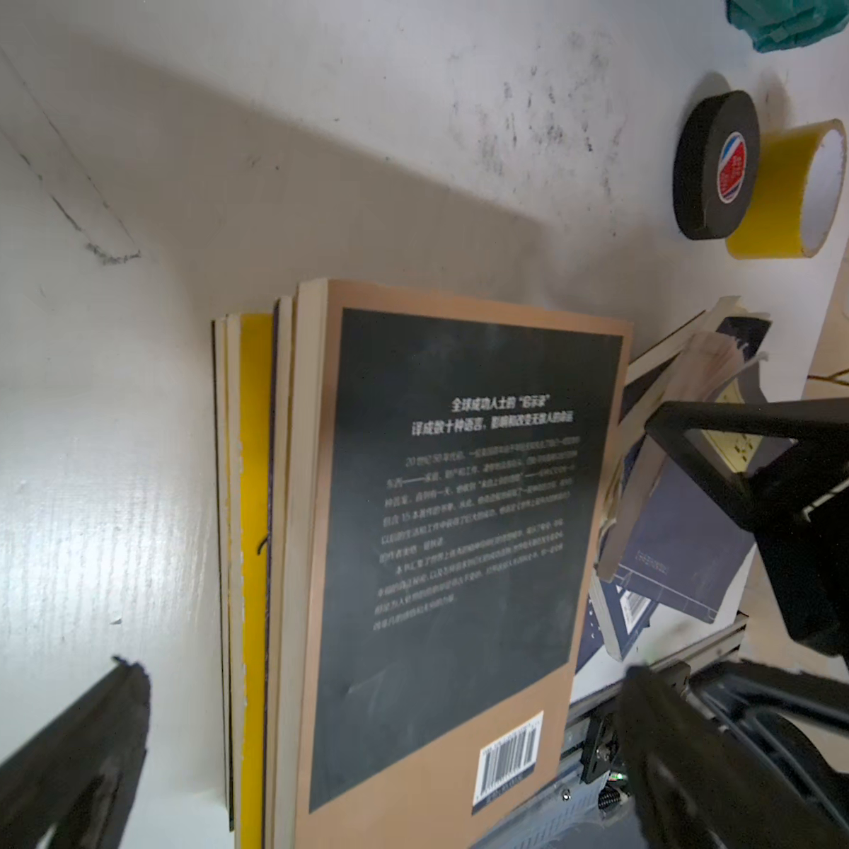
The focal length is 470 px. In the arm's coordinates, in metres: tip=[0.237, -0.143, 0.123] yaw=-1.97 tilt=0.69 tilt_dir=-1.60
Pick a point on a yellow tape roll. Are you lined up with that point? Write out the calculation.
Yellow tape roll: pixel (803, 160)
Spot straight below the gripper: (257, 559)
Gap right in the picture ≈ 0.409 m
Gap up in the picture ≈ 0.160 m
Picture right, in the arm's axes = (cos(yaw), sin(yaw)) = (cos(-1.97), sin(-1.97)) = (-0.389, -0.921)
Picture up, in the arm's axes = (-sin(yaw), cos(yaw)) = (0.921, -0.389)
Move = gap right · picture right + gap up · picture up = 0.409 · (-0.389, -0.921) + 0.160 · (0.921, -0.389) = (-0.012, -0.439) m
New position = tip + move = (0.237, -0.143) + (-0.012, -0.439) = (0.225, -0.582) m
Distance to move = √((-0.012)² + (-0.439)²) = 0.439 m
Lined up (within 0.02 m)? 0.439 ≥ 0.02, so no
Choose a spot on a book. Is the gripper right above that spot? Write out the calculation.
Book: pixel (444, 426)
Spot straight below the gripper: (257, 559)
Gap right in the picture ≈ 0.053 m
Gap up in the picture ≈ 0.036 m
Picture right, in the arm's axes = (cos(yaw), sin(yaw)) = (cos(-1.97), sin(-1.97)) = (-0.389, -0.921)
Picture up, in the arm's axes = (-sin(yaw), cos(yaw)) = (0.921, -0.389)
Move = gap right · picture right + gap up · picture up = 0.053 · (-0.389, -0.921) + 0.036 · (0.921, -0.389) = (0.013, -0.063) m
New position = tip + move = (0.237, -0.143) + (0.013, -0.063) = (0.250, -0.206) m
Distance to move = √(0.013² + (-0.063)²) = 0.064 m
Lined up (within 0.02 m)? 0.064 ≥ 0.02, so no
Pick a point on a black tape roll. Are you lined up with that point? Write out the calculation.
Black tape roll: pixel (718, 143)
Spot straight below the gripper: (257, 559)
Gap right in the picture ≈ 0.334 m
Gap up in the picture ≈ 0.165 m
Picture right, in the arm's axes = (cos(yaw), sin(yaw)) = (cos(-1.97), sin(-1.97)) = (-0.389, -0.921)
Picture up, in the arm's axes = (-sin(yaw), cos(yaw)) = (0.921, -0.389)
Move = gap right · picture right + gap up · picture up = 0.334 · (-0.389, -0.921) + 0.165 · (0.921, -0.389) = (0.022, -0.372) m
New position = tip + move = (0.237, -0.143) + (0.022, -0.372) = (0.259, -0.515) m
Distance to move = √(0.022² + (-0.372)²) = 0.373 m
Lined up (within 0.02 m)? 0.373 ≥ 0.02, so no
